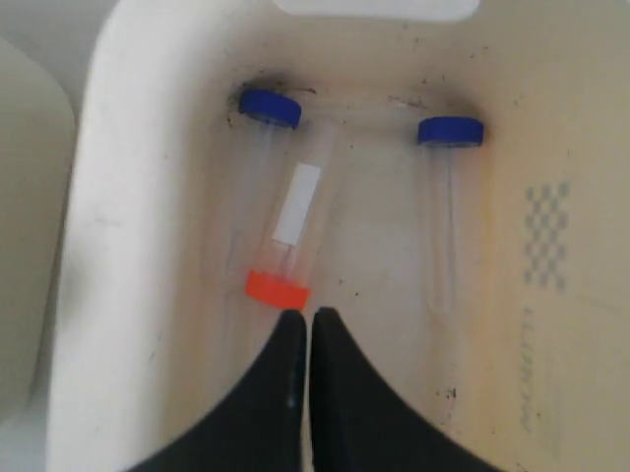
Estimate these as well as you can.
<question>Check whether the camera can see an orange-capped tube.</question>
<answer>Yep.</answer>
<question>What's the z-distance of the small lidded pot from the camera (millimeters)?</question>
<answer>This image doesn't seem to have a small lidded pot in it.</answer>
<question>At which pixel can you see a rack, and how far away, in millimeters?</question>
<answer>This photo doesn't show any rack.</answer>
